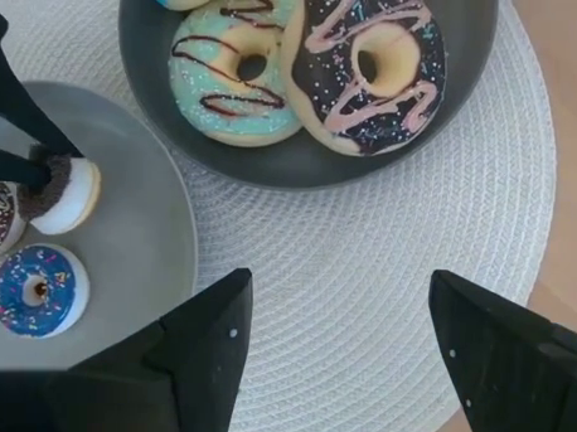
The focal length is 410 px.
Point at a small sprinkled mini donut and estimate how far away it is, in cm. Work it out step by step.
Position in the image: (40, 284)
Edge pixels: (40, 244), (40, 338)
Span in the image = 338 - 244 = 94 px
Physical span: about 4.7 cm
Depth = focal length * physical span / span in the image = 410 * 4.7 / 94 = 20.5 cm
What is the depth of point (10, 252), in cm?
22.8
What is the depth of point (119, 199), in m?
0.228
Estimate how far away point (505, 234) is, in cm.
20.5
